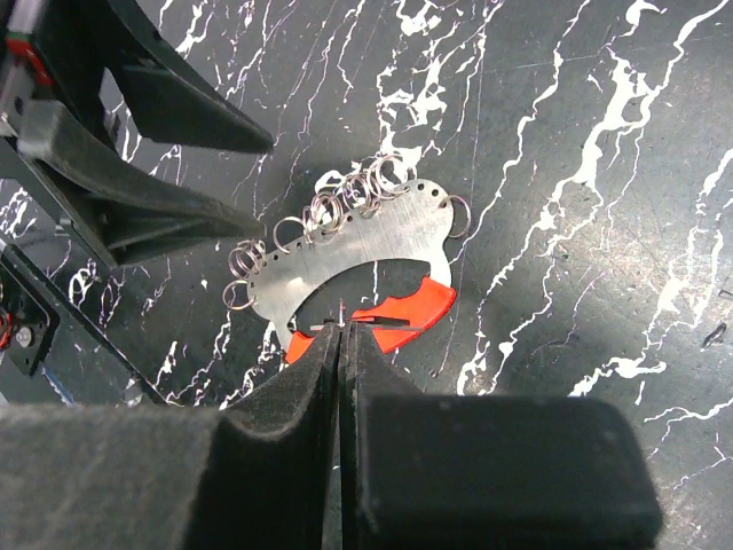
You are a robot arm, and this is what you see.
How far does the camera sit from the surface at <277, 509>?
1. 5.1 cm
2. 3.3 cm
1.
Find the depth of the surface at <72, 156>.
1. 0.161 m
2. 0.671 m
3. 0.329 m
1.
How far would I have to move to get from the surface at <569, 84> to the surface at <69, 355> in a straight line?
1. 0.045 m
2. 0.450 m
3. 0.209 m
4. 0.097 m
2.
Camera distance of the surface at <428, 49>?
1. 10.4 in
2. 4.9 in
1.
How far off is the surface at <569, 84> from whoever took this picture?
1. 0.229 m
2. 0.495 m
1.
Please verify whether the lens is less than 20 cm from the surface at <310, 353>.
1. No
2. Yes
2.
